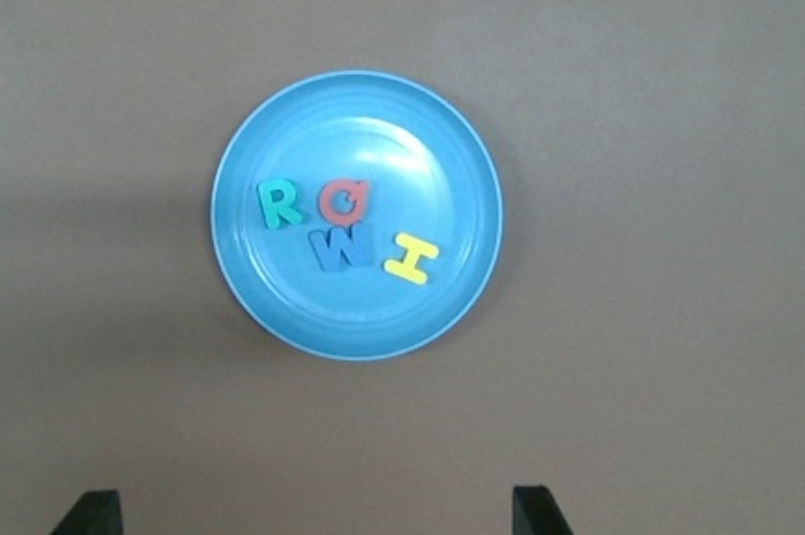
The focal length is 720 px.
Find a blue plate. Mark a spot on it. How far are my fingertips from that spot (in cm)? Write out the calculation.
Where the fingertips would meet: at (319, 502), depth ≈ 16.4 cm
Blue plate: at (356, 210), depth ≈ 50.0 cm
Forward = object depth − fingertip depth = 50.0 − 16.4 = 33.6 cm
Right of the fingertips ≈ 0.4 cm
Down from the fingertips ≈ -8.1 cm
Straight-line distance = √(forward² + right² + down²) = √(33.6² + 0.4² + (-8.1)²) = 34.6 cm
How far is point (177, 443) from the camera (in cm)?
53.8
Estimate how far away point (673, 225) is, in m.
0.504
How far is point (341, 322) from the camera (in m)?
0.511
